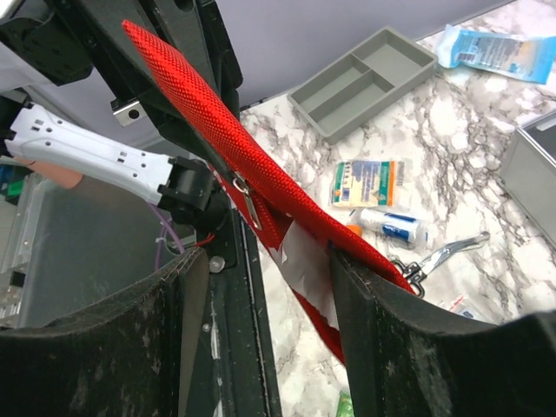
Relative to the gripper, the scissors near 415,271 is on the right.
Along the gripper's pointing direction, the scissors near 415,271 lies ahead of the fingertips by 0.151 m.
